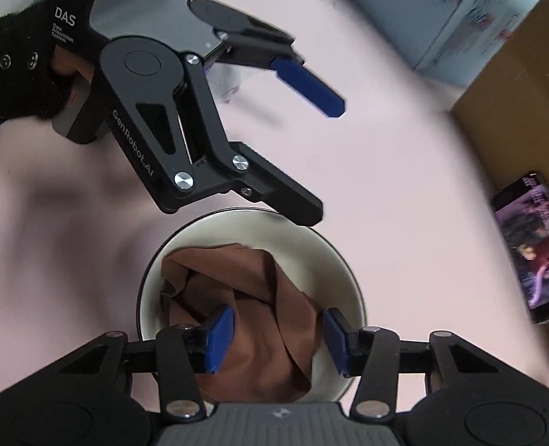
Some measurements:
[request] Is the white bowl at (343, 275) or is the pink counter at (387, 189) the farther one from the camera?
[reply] The pink counter.
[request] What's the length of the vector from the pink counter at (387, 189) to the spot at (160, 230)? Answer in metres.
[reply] Around 0.201 m.
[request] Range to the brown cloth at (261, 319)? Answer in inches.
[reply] Around 5.2 in.
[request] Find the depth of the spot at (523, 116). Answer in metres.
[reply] Around 0.293 m.
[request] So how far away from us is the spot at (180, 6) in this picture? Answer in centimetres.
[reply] Around 14.8 cm.
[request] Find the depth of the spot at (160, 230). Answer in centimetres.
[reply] Around 20.7 cm.
